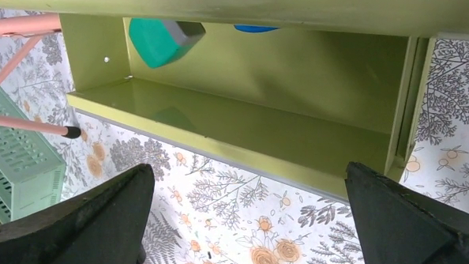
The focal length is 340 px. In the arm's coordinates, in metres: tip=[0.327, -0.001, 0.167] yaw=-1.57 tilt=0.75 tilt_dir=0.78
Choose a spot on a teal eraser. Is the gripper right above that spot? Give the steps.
Teal eraser: pixel (163, 39)
Going straight down, the gripper lands at: (302, 131)
Offset right in the picture: about -0.111 m
Offset up in the picture: about 0.043 m
Picture right, in the arm's axes = (cos(yaw), sin(yaw)) = (cos(-1.57), sin(-1.57)) = (0.001, -1.000)
Picture up, in the arm's axes = (-sin(yaw), cos(yaw)) = (1.000, 0.001)
Move = offset right * picture right + offset up * picture up = -0.111 * (0.001, -1.000) + 0.043 * (1.000, 0.001) = (0.043, 0.111) m
Goal = tip + move = (0.327, -0.001) + (0.043, 0.111) = (0.370, 0.110) m
Distance to move = sqrt(0.043^2 + 0.111^2) = 0.119 m
Lined up (within 0.02 m)? 0.119 >= 0.02, so no
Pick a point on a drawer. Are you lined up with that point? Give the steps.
Drawer: pixel (288, 100)
Going straight down, the gripper lands at: (302, 131)
Offset right in the picture: about -0.024 m
Offset up in the picture: about 0.006 m
Picture right, in the arm's axes = (cos(yaw), sin(yaw)) = (cos(-1.57), sin(-1.57)) = (0.001, -1.000)
Picture up, in the arm's axes = (-sin(yaw), cos(yaw)) = (1.000, 0.001)
Move = offset right * picture right + offset up * picture up = -0.024 * (0.001, -1.000) + 0.006 * (1.000, 0.001) = (0.006, 0.024) m
Goal = tip + move = (0.327, -0.001) + (0.006, 0.024) = (0.333, 0.023) m
Distance to move = sqrt(0.006^2 + 0.024^2) = 0.025 m
Lined up (within 0.02 m)? 0.025 >= 0.02, so no
